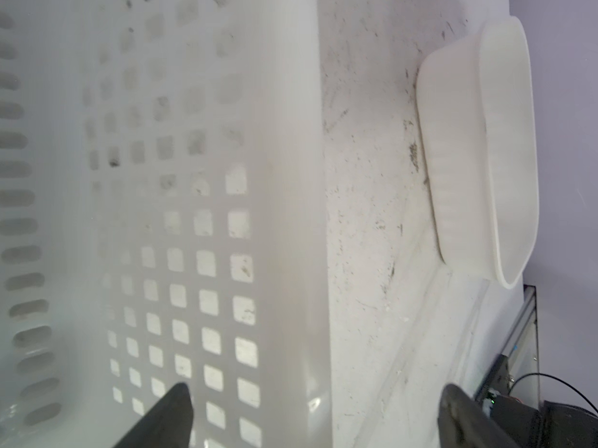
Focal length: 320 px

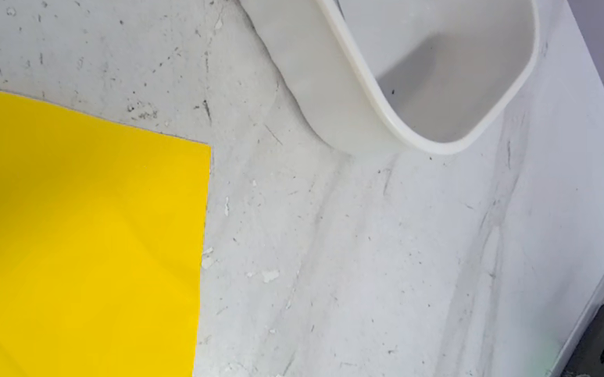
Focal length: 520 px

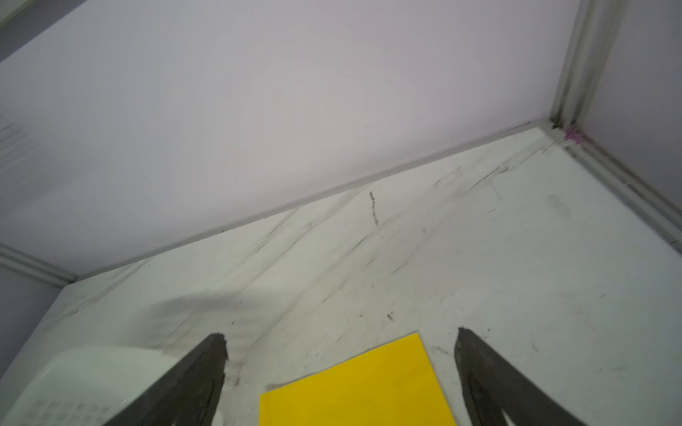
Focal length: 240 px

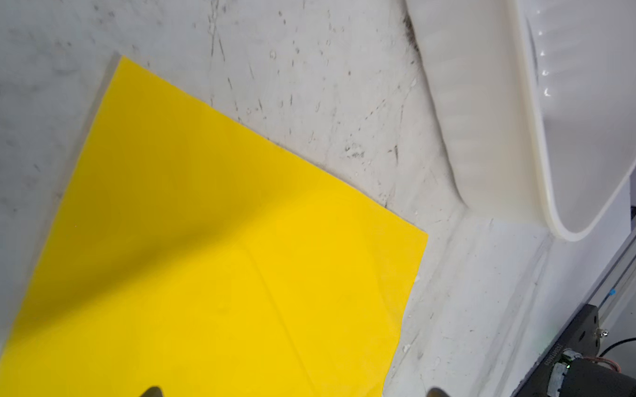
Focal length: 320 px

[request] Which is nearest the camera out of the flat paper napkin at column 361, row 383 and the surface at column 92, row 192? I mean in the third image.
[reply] flat paper napkin at column 361, row 383
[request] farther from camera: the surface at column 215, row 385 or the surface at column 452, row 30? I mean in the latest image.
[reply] surface at column 452, row 30
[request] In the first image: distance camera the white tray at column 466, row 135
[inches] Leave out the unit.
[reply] 10.7
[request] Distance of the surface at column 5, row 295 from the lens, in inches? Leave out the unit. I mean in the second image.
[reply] 7.5
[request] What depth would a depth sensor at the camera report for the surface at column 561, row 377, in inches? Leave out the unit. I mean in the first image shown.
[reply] 26.1
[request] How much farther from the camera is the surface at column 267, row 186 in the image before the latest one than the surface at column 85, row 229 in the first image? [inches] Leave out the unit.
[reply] 12.7
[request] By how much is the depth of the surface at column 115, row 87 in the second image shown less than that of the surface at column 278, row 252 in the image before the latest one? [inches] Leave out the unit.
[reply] 7.3
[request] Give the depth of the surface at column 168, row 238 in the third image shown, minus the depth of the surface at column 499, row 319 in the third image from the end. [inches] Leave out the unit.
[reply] 7.1
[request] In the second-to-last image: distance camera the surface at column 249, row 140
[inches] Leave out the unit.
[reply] 15.8
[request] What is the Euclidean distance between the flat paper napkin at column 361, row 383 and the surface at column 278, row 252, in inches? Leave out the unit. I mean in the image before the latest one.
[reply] 9.0
